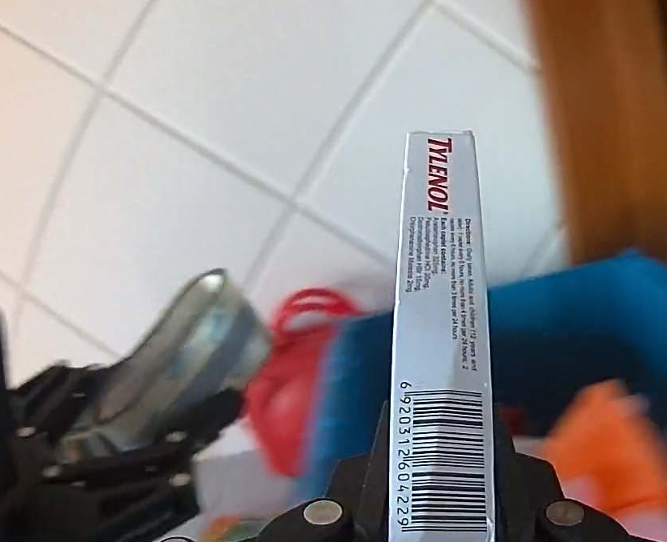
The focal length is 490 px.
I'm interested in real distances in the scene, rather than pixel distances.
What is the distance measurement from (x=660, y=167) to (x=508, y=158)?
0.263 m

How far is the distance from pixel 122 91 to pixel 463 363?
0.865 m

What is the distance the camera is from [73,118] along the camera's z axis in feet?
2.582

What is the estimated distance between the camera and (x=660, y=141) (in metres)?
0.637

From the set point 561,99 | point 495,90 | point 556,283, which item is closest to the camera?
point 556,283

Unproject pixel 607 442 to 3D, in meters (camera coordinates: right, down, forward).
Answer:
(0.155, 0.101, 0.242)

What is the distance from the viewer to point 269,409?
0.743 metres

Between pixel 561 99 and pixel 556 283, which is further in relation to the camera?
pixel 561 99

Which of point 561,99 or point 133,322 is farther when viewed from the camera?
point 133,322

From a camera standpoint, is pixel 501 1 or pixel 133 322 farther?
pixel 133 322

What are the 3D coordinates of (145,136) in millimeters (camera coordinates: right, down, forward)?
(-335, -229, 797)

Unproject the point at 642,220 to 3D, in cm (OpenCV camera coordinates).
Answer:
(50.1, -8.8, 69.5)

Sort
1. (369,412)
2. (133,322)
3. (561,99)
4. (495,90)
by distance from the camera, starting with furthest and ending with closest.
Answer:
(133,322) > (495,90) > (561,99) > (369,412)

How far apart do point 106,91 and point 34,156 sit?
192mm

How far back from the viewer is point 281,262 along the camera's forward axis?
33.46 inches

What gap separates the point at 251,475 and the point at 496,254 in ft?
1.972

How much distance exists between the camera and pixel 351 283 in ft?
2.811

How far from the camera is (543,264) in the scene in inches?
33.25

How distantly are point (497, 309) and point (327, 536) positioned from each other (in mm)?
575

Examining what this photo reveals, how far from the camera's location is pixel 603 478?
22.7 centimetres

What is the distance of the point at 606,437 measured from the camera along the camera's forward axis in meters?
0.245

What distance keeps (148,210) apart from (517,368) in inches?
25.77

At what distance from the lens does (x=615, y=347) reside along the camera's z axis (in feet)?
1.938
